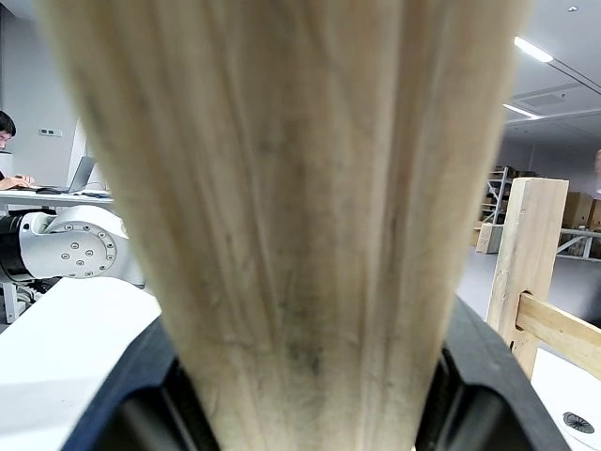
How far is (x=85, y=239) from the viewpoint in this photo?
0.247 m

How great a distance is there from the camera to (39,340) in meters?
0.339

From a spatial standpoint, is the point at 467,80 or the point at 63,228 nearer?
the point at 467,80

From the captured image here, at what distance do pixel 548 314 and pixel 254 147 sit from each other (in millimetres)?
309

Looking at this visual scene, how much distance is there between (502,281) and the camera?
27.6cm

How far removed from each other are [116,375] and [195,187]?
0.138 feet

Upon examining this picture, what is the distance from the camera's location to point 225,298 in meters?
0.052

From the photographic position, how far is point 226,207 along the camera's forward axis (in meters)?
0.045

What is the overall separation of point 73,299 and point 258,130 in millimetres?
562

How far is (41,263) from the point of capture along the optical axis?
0.247m

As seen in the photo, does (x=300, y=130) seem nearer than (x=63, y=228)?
Yes

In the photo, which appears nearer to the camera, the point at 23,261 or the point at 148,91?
the point at 148,91

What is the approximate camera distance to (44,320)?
384 mm

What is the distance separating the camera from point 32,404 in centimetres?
24.8

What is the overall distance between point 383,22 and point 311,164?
0.020m

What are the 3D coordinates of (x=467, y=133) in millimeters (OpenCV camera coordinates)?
(23, -16, 42)

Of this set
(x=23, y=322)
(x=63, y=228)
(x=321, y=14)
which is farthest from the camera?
(x=23, y=322)

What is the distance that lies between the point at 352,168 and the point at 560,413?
1.304 feet

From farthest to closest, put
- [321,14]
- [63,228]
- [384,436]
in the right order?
[63,228]
[384,436]
[321,14]

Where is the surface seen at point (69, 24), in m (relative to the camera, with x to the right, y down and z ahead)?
(-0.032, -0.028, 0.036)

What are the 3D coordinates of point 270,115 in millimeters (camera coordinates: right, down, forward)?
(-6, -18, 40)

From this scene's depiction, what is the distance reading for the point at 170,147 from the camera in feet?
0.138
